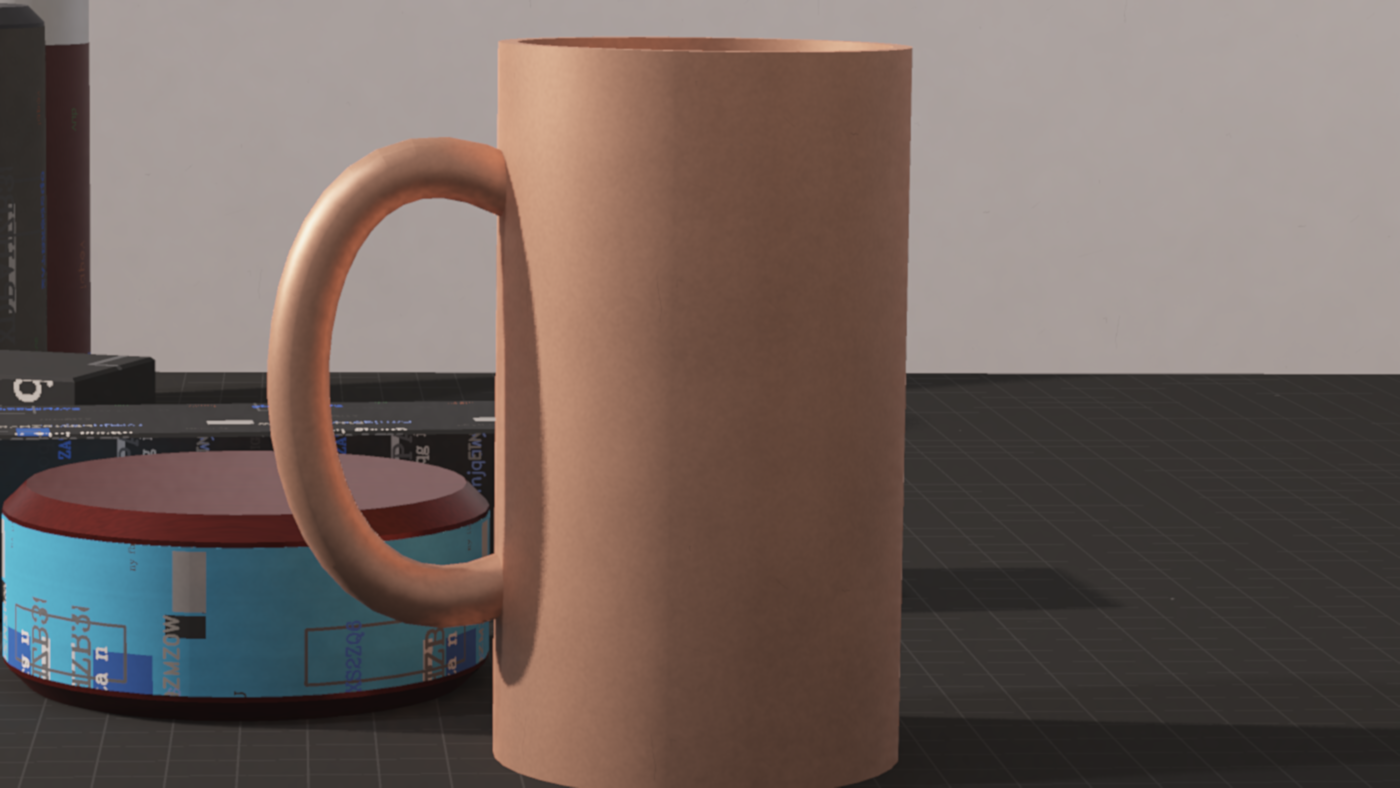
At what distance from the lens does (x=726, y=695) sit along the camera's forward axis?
606 mm

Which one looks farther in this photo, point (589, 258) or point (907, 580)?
point (907, 580)

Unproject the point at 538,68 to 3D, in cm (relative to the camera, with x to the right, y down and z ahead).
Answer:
(-2.5, -5.0, 60.6)

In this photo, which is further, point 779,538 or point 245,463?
point 245,463

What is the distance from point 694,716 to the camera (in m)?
0.606

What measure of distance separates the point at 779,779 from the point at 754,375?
0.063 metres

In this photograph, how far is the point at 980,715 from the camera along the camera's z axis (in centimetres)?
67.3

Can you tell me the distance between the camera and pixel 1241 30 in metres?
3.015

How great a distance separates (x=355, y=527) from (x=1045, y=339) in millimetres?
2505

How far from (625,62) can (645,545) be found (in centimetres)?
7.4

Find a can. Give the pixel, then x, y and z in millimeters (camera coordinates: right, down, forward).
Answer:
(224, 589), at (-79, 32, 652)

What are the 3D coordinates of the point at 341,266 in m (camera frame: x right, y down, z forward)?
(-0.056, -0.020, 0.615)

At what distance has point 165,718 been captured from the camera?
660 millimetres

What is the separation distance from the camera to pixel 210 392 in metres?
1.099

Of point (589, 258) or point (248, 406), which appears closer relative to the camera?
point (589, 258)

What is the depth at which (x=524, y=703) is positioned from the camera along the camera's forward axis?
2.035ft

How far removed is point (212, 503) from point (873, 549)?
12.0cm

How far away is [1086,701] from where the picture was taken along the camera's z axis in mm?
686
